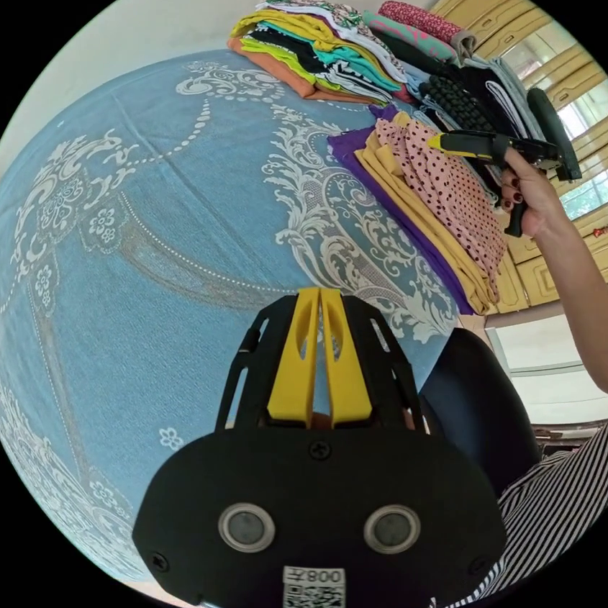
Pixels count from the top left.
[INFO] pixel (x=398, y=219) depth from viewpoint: 30.0 centimeters
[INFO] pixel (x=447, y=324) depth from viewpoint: 28.7 centimeters
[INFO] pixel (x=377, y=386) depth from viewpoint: 6.8 centimeters
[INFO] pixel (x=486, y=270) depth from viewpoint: 27.7 centimeters
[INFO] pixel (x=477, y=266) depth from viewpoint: 27.8 centimeters
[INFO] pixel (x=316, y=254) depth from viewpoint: 24.6 centimeters
